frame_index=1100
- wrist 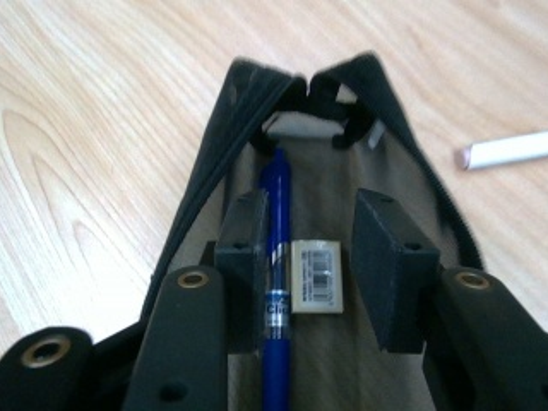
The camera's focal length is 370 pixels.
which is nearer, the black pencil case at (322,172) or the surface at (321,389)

The surface at (321,389)

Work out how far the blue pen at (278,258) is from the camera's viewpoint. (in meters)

Roughly 0.171 metres

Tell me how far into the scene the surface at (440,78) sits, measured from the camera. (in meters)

Roughly 0.219 metres

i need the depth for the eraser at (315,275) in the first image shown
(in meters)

Roughly 0.167 metres

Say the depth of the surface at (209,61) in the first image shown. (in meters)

Roughly 0.227 metres

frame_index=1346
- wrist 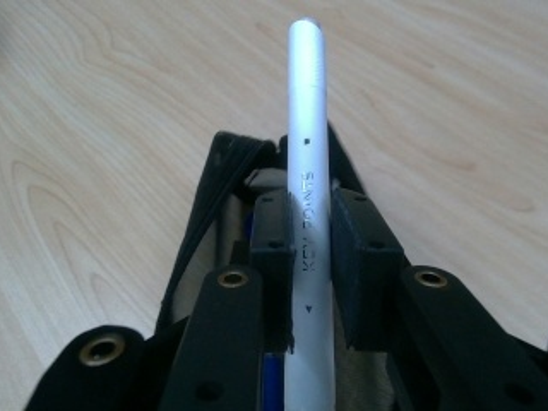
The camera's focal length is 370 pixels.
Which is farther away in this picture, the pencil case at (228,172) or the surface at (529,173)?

The surface at (529,173)

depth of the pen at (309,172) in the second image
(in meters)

Roughly 0.103 metres

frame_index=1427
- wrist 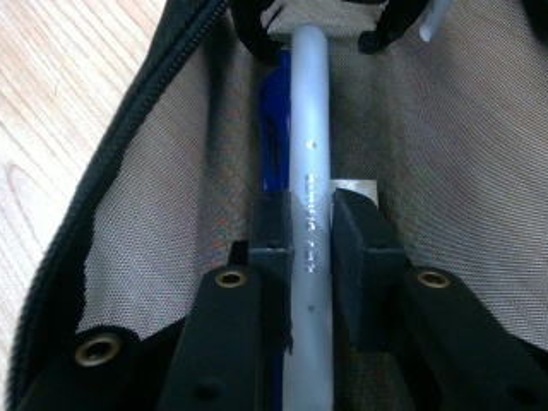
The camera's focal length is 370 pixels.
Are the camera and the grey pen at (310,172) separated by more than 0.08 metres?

Yes

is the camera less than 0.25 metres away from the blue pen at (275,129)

Yes

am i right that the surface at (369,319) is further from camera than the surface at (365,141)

No

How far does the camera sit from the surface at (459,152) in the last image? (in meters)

Roughly 0.135 metres

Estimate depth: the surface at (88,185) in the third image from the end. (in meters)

Roughly 0.199 metres

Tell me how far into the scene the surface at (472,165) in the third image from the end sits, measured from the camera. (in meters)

Roughly 0.190 metres

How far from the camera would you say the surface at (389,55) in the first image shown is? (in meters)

Roughly 0.226 metres

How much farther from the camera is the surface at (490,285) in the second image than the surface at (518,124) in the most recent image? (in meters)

0.072 metres

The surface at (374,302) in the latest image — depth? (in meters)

Roughly 0.076 metres

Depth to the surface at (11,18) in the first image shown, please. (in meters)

Roughly 0.244 metres

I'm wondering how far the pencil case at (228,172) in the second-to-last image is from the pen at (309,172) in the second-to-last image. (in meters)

Roughly 0.076 metres

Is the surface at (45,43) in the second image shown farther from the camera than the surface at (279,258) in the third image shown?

Yes

